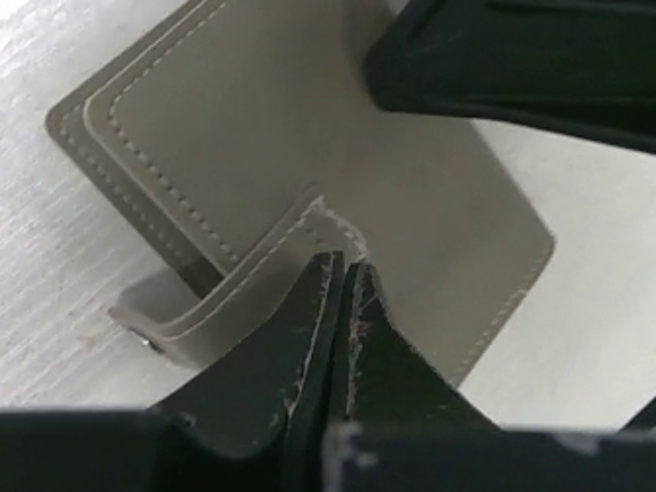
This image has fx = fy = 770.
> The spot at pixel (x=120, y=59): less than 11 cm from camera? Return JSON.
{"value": false}
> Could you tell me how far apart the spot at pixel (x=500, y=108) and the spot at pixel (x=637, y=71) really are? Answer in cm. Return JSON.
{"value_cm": 2.6}
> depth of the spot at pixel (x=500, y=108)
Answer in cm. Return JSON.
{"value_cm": 14.2}
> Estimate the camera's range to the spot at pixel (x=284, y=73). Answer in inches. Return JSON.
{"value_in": 6.2}
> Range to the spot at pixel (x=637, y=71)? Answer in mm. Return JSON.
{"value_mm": 126}
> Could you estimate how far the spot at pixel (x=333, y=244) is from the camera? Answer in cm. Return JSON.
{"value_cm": 16.2}
